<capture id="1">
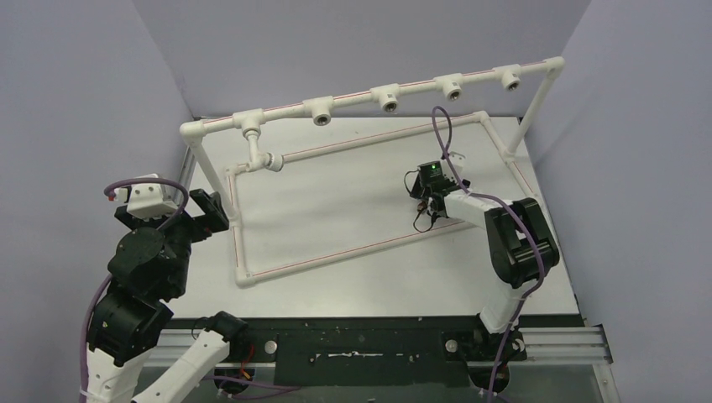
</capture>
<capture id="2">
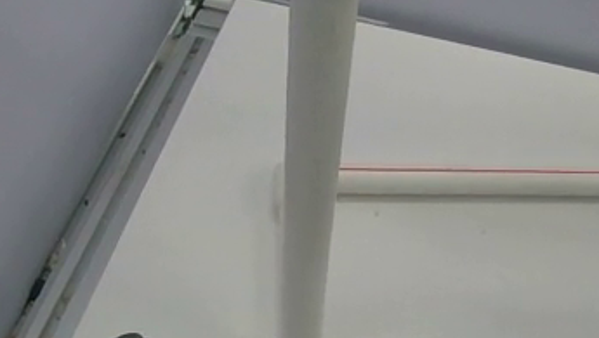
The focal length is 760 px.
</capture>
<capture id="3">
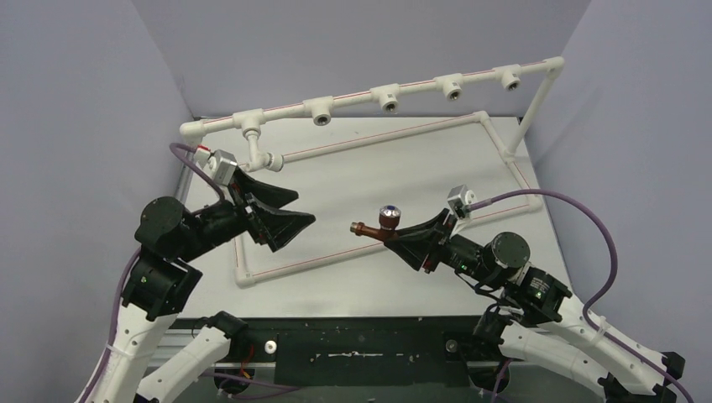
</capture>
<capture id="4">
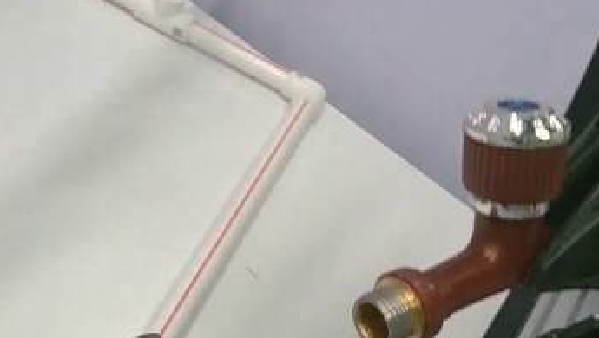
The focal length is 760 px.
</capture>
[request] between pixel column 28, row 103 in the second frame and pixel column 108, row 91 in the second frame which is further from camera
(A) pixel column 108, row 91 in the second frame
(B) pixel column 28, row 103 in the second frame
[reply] (A) pixel column 108, row 91 in the second frame
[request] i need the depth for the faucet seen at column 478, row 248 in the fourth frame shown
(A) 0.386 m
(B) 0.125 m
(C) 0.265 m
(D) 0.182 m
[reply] (C) 0.265 m
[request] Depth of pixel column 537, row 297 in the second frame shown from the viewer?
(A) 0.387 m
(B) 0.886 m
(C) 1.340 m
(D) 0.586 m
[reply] (D) 0.586 m
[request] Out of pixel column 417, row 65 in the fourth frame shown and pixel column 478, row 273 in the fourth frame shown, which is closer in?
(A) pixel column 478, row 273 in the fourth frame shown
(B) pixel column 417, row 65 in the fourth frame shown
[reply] (A) pixel column 478, row 273 in the fourth frame shown
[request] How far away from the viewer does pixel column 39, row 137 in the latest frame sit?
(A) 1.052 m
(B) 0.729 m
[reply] (B) 0.729 m
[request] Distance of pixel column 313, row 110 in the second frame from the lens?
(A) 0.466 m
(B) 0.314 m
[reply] (B) 0.314 m
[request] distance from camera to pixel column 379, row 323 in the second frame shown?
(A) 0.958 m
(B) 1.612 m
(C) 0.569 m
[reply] (C) 0.569 m
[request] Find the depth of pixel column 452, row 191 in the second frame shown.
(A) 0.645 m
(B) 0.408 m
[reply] (A) 0.645 m
